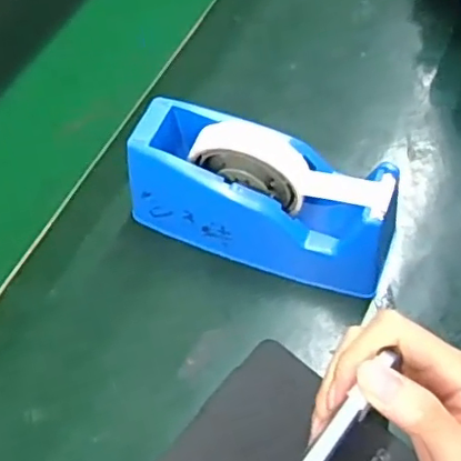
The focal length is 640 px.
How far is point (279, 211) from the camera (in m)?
0.441
